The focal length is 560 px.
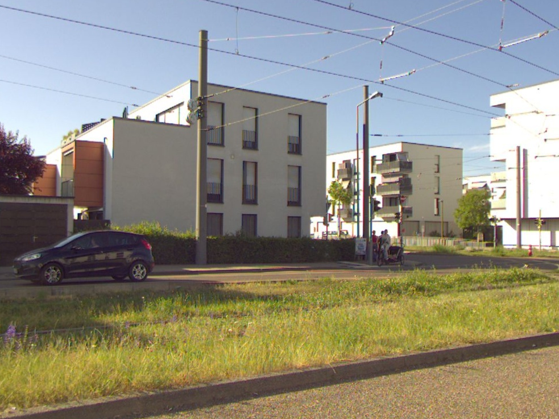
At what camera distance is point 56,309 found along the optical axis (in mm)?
9448

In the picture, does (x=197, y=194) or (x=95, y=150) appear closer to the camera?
(x=197, y=194)

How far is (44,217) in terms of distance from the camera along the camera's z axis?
67.6 ft

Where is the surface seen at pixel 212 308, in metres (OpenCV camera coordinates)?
(-1.23, 1.72, 10.05)

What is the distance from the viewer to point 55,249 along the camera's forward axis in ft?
47.1

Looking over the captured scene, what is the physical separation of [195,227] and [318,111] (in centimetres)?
1356

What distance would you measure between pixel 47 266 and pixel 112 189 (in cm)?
1234

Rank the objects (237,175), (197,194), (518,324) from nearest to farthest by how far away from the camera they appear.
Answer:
(518,324) → (197,194) → (237,175)

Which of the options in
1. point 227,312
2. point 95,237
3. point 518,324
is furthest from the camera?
point 95,237

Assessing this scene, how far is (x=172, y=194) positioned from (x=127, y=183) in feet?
8.23

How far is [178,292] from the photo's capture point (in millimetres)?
12271

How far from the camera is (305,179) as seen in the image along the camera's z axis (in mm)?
33703

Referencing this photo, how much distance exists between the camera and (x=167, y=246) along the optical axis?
23770 mm

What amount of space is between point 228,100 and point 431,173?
185 feet

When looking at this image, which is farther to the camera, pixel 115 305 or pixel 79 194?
pixel 79 194

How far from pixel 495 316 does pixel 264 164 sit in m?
23.9

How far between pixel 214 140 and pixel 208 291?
18.2 meters

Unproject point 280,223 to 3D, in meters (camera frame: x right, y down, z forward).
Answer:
(-0.05, 0.78, 32.45)

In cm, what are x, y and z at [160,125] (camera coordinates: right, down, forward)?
(-606, -406, 2773)

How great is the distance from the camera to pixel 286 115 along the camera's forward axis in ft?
109

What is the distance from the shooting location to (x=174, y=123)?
28271mm

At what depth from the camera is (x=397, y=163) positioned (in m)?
76.8

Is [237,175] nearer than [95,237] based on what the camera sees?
No
